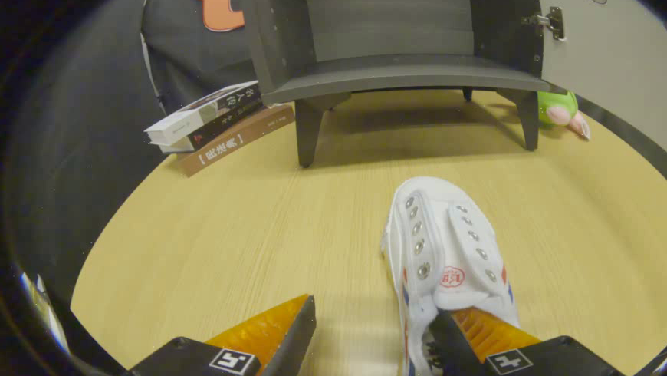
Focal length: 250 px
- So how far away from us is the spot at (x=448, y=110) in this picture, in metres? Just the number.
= 0.479
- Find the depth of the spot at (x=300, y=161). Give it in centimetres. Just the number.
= 35.3
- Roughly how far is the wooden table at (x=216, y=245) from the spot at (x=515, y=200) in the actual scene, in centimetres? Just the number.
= 35.3
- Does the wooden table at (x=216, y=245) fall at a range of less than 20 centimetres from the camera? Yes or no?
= No
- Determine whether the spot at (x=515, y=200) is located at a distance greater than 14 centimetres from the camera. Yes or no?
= Yes
